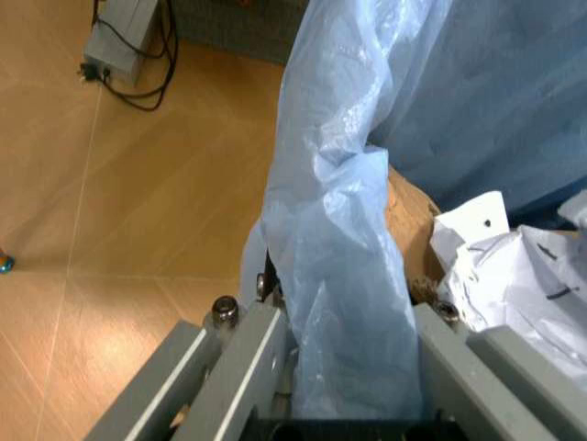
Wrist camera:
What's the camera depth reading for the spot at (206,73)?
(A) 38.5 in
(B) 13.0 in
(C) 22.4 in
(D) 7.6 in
(A) 38.5 in
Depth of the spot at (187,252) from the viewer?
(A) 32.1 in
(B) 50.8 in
(A) 32.1 in
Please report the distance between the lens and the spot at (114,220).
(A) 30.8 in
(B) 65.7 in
(A) 30.8 in
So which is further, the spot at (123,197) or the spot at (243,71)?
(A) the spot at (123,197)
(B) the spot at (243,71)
(B) the spot at (243,71)
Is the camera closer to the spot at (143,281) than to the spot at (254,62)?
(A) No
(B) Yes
(B) Yes
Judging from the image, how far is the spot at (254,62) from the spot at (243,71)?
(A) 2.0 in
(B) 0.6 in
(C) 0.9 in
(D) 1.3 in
(A) 2.0 in
